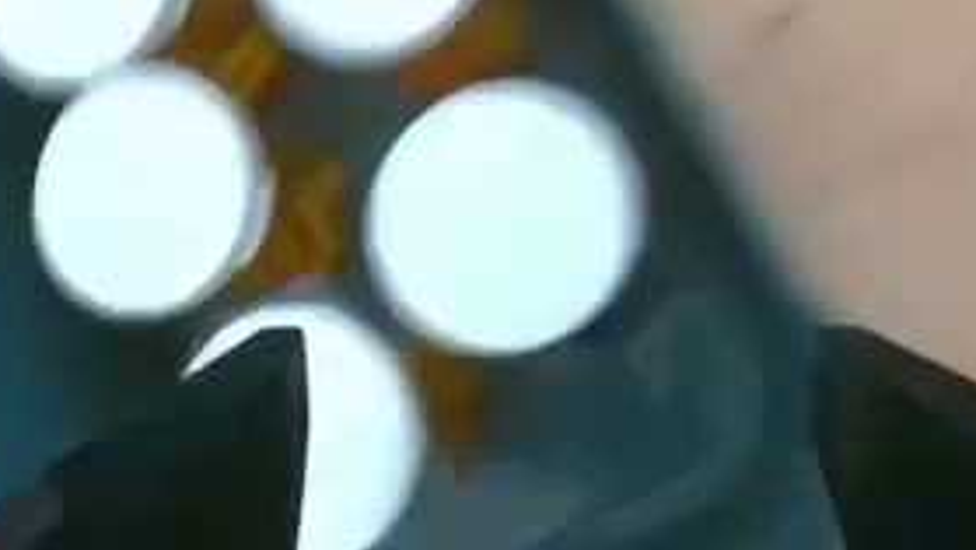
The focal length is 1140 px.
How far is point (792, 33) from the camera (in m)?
0.245
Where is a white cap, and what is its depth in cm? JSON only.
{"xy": [505, 211], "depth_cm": 18.4}
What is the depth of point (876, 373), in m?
0.094
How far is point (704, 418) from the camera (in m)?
0.238
